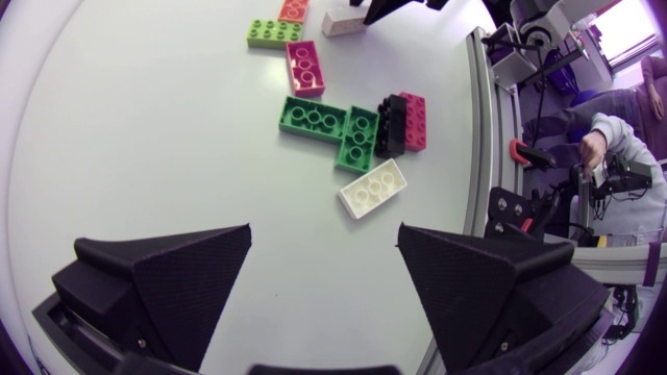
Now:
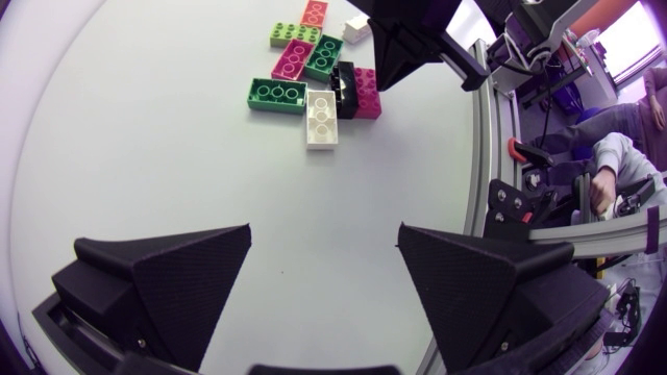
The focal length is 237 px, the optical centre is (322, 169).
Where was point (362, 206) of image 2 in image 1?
[355, 223]
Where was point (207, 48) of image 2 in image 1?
[180, 54]
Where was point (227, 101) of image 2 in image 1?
[204, 115]
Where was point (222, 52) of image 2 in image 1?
[196, 58]
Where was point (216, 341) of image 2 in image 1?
[218, 359]
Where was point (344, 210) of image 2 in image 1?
[336, 229]
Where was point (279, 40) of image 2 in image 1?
[257, 40]
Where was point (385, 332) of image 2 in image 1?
[382, 343]
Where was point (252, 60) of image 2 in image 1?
[229, 66]
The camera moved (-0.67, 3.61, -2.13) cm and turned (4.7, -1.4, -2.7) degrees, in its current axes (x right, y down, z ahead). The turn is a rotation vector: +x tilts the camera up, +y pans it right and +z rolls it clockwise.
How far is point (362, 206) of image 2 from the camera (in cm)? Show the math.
In image 1: (355, 223)
Lens distortion: small
With the camera's turn undone = (355, 223) rotated by (-4.7, 1.4, 2.7) degrees = (359, 246)
Disparity in y = 246 - 206 = 40 px
Pixels from centre = 246 - 169 = 77 px
Depth = (focal length * move down - pixels from centre * move ahead) / disparity = (237 * 3.61 - 77 * (-2.13)) / 40 = (855.57 - (-164.01)) / 40 = 1019.58 / 40 = 25.5 cm
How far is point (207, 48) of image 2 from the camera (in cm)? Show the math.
In image 1: (180, 54)
Lens distortion: too large to triangulate
Depth by eye: about 27.4 cm
